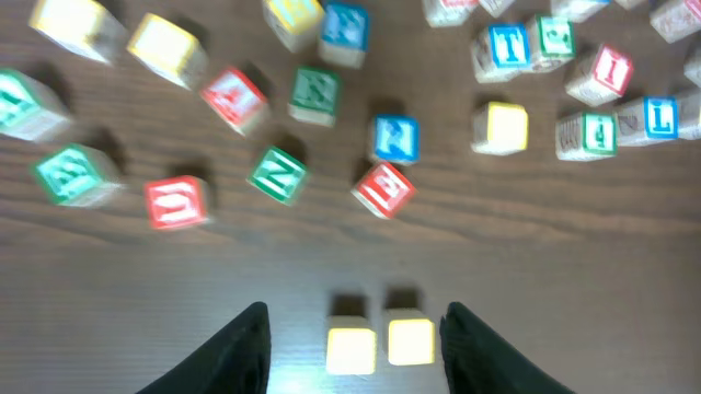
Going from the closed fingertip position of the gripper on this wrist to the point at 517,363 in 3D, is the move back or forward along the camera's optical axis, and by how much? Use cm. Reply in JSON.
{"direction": "back", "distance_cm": 3.1}

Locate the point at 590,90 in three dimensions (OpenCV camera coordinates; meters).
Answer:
(0.196, -0.089, 0.291)

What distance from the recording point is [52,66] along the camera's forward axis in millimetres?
251

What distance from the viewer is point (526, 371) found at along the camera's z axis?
6.2 cm

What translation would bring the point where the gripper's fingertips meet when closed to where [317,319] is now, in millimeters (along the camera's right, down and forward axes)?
(-26, 58, 173)

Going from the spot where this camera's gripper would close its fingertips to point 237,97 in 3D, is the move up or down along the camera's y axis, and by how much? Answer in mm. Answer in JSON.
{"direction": "up", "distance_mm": 101}

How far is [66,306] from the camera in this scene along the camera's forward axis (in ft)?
0.80

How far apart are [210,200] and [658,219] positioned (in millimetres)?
382

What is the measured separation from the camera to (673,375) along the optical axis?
0.31m

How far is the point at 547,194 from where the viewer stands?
30.1cm

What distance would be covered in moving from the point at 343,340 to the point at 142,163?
19.1 centimetres

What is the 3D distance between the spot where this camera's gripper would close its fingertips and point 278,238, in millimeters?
181

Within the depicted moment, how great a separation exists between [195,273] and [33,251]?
10.9 centimetres

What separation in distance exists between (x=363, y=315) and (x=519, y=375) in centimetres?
22.2

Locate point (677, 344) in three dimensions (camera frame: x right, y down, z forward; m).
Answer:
(0.286, 0.130, 0.312)

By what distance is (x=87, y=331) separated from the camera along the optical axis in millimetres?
246

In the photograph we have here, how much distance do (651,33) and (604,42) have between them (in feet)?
0.17

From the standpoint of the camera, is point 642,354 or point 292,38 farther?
point 642,354

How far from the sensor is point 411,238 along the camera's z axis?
0.925ft

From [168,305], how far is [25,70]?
194 mm

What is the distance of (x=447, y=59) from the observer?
29.4 cm

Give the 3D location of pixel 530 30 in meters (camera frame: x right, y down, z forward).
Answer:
(0.142, -0.134, 0.282)

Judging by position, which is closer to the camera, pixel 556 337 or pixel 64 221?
pixel 64 221

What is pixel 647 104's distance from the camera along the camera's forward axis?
0.931 ft
